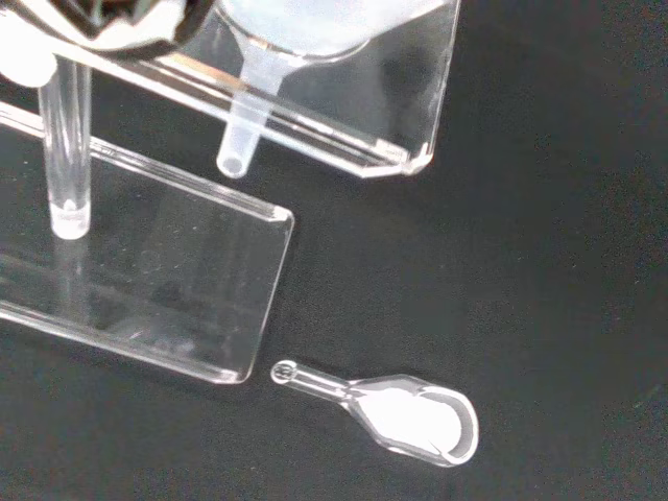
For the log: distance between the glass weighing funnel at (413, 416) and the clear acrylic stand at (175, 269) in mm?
about 137 mm
